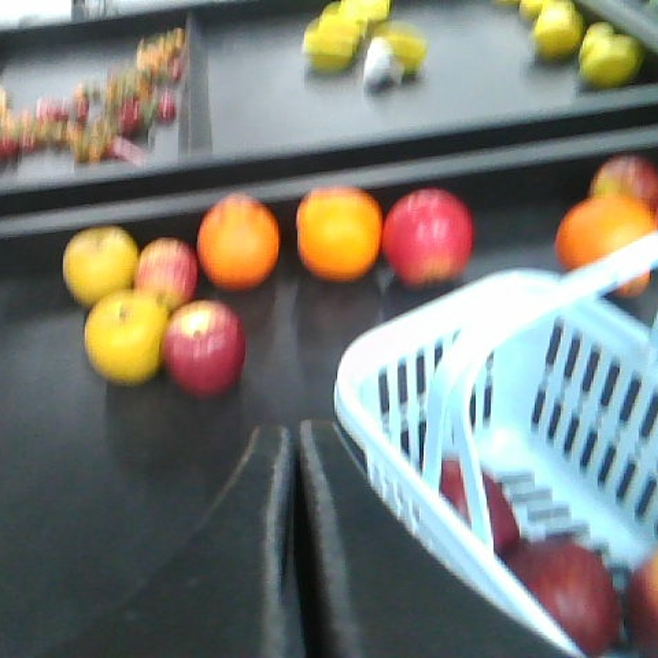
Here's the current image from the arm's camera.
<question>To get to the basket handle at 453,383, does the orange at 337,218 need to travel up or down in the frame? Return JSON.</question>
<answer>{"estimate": "down"}</answer>
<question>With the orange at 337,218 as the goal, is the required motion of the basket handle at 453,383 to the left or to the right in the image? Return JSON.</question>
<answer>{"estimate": "left"}</answer>
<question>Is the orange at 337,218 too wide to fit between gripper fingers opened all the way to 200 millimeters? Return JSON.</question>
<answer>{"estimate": false}</answer>
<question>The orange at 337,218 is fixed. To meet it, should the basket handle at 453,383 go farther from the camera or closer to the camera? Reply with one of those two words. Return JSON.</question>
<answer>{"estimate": "farther"}</answer>
